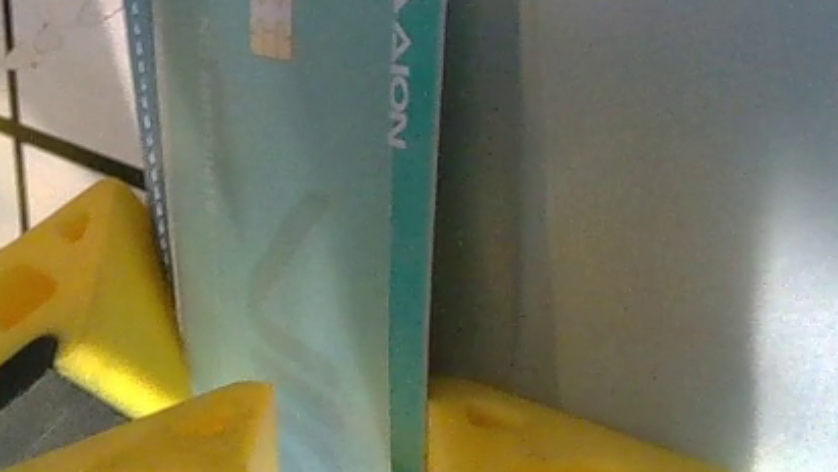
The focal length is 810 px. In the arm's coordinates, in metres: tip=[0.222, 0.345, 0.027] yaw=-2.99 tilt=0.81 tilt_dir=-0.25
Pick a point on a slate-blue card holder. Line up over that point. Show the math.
Slate-blue card holder: pixel (731, 200)
Spot straight below the gripper: (340, 421)
Offset right in the image ≈ 0.037 m
Offset up in the image ≈ 0.032 m
Image right, in the arm's axes = (cos(yaw), sin(yaw)) = (cos(-2.99), sin(-2.99)) = (-0.989, -0.151)
Image up, in the arm's axes = (-sin(yaw), cos(yaw)) = (0.151, -0.989)
Move = offset right × image right + offset up × image up = 0.037 × (-0.989, -0.151) + 0.032 × (0.151, -0.989) = (-0.032, -0.037) m
Goal = tip + move = (0.222, 0.345) + (-0.032, -0.037) = (0.190, 0.308) m
Length of the move = √((-0.032)² + (-0.037)²) = 0.049 m
Lined up already (within 0.02 m)? 0.049 ≥ 0.02, so no
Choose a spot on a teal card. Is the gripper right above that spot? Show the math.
Teal card: pixel (306, 241)
Spot straight below the gripper: (340, 421)
Offset right in the image ≈ -0.004 m
Offset up in the image ≈ 0.022 m
Image right, in the arm's axes = (cos(yaw), sin(yaw)) = (cos(-2.99), sin(-2.99)) = (-0.989, -0.151)
Image up, in the arm's axes = (-sin(yaw), cos(yaw)) = (0.151, -0.989)
Move = offset right × image right + offset up × image up = -0.004 × (-0.989, -0.151) + 0.022 × (0.151, -0.989) = (0.007, -0.021) m
Goal = tip + move = (0.222, 0.345) + (0.007, -0.021) = (0.229, 0.324) m
Length of the move = √(0.007² + (-0.021)²) = 0.022 m
Lined up (within 0.02 m)? 0.022 ≥ 0.02, so no
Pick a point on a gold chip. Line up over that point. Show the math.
Gold chip: pixel (271, 11)
Spot straight below the gripper: (340, 421)
Offset right in the image ≈ -0.007 m
Offset up in the image ≈ 0.048 m
Image right, in the arm's axes = (cos(yaw), sin(yaw)) = (cos(-2.99), sin(-2.99)) = (-0.989, -0.151)
Image up, in the arm's axes = (-sin(yaw), cos(yaw)) = (0.151, -0.989)
Move = offset right × image right + offset up × image up = -0.007 × (-0.989, -0.151) + 0.048 × (0.151, -0.989) = (0.014, -0.046) m
Goal = tip + move = (0.222, 0.345) + (0.014, -0.046) = (0.236, 0.299) m
Length of the move = √(0.014² + (-0.046)²) = 0.048 m
Lined up already (within 0.02 m)? 0.048 ≥ 0.02, so no
